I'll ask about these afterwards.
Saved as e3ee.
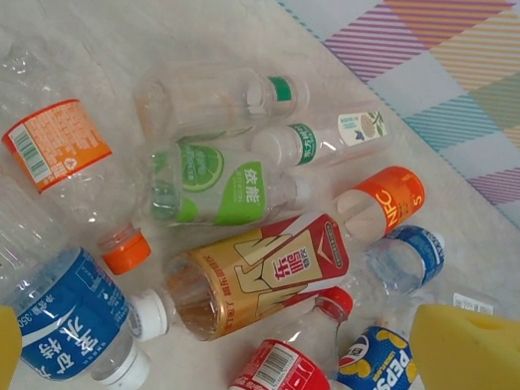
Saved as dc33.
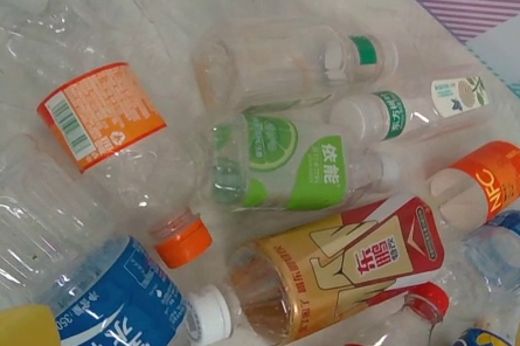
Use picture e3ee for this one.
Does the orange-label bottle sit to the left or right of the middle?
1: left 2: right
1: left

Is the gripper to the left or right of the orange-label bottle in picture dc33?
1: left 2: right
2: right

